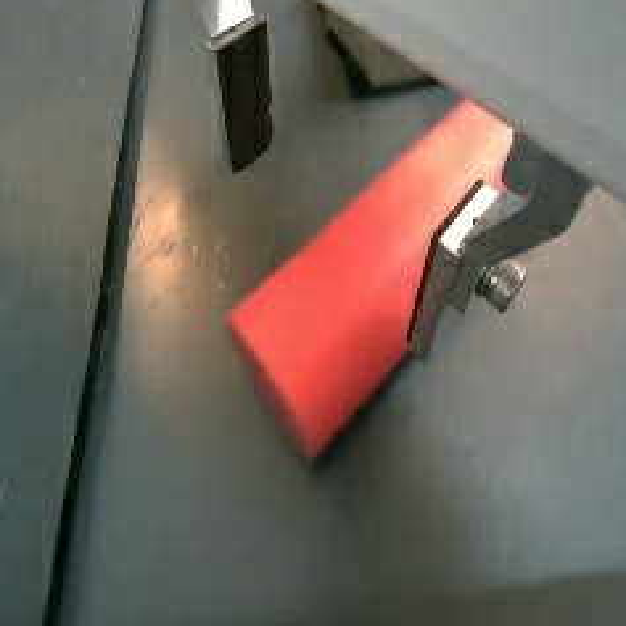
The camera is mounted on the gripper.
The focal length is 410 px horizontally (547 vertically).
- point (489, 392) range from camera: 16.6 cm
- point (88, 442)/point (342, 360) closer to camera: point (342, 360)
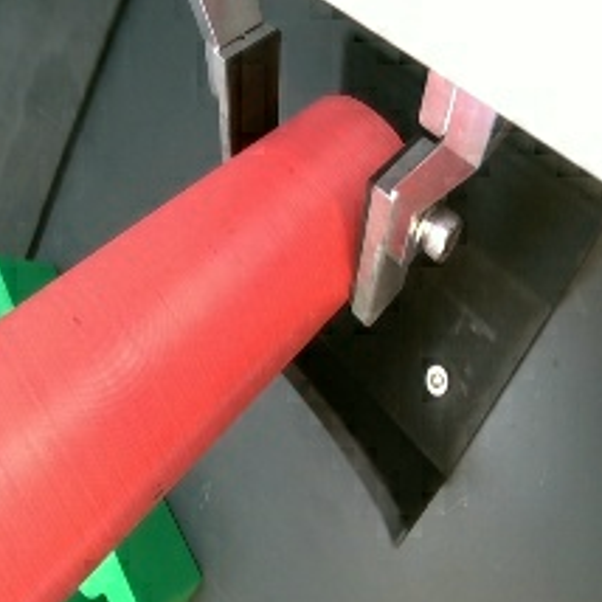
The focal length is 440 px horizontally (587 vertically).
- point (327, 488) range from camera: 23.0 cm
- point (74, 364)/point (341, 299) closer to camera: point (74, 364)
